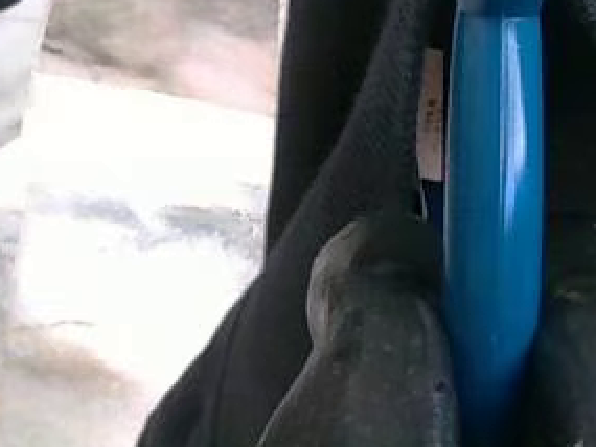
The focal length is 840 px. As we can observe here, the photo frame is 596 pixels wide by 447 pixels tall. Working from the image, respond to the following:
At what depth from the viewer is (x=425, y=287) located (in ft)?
0.26

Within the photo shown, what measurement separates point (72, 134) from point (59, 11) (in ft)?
0.70

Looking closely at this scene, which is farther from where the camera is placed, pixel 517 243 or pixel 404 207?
pixel 404 207

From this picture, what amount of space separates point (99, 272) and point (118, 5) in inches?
16.59

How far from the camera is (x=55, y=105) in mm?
1057

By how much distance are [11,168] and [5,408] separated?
29.3cm

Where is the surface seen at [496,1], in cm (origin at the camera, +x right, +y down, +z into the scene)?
(1.8, -2.0, 7.3)

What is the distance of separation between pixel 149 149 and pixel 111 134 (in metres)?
0.05

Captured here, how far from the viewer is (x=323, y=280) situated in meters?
0.09

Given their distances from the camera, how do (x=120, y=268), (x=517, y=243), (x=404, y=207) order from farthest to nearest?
(x=120, y=268) > (x=404, y=207) > (x=517, y=243)

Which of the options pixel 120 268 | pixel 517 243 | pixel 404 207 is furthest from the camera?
pixel 120 268

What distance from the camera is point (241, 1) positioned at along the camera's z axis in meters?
1.19

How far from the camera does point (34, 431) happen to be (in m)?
0.83

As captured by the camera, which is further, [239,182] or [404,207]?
[239,182]

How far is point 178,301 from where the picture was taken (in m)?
0.92

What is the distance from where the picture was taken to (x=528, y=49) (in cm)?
7.5

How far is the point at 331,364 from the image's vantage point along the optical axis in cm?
6.9

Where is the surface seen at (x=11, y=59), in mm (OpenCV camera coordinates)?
(-352, -205, 1094)

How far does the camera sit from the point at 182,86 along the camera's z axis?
1092 mm

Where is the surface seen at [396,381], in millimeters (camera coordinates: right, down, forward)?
(8, 12, 65)

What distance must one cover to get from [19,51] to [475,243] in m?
1.11

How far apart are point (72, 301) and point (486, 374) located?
87.5cm
